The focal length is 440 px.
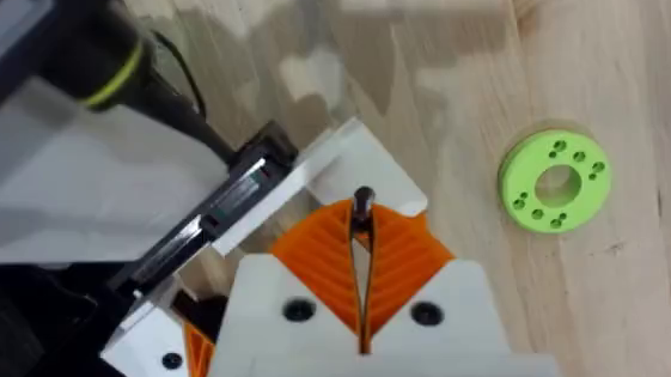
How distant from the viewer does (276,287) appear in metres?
0.125

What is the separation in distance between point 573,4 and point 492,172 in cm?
13.5

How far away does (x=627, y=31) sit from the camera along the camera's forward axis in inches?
12.22

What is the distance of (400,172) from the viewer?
0.209 m

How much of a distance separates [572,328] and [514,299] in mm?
66

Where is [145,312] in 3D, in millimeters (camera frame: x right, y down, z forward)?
(-95, 63, 223)

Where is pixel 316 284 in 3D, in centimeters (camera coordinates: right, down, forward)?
(-0.6, 2.9, 13.2)

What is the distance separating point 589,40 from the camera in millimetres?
315

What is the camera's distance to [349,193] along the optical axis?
210 mm

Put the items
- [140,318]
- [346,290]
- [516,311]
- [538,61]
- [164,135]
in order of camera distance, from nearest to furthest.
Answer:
[346,290], [164,135], [140,318], [538,61], [516,311]

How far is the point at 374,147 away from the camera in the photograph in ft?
0.671

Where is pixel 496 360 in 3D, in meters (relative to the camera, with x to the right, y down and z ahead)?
(0.036, 0.039, 0.097)

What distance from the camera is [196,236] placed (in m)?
0.196

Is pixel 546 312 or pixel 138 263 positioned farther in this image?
pixel 546 312

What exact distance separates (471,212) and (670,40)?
7.51 inches

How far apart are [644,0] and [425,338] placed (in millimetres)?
325

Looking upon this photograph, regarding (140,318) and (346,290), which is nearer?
(346,290)

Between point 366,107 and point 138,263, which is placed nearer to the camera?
point 138,263

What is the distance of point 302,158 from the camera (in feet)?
0.668

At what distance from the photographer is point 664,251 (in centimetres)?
37.1

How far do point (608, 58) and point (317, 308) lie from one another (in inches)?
12.45

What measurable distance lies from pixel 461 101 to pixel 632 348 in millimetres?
300

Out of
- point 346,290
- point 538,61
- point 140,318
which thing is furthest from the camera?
point 538,61
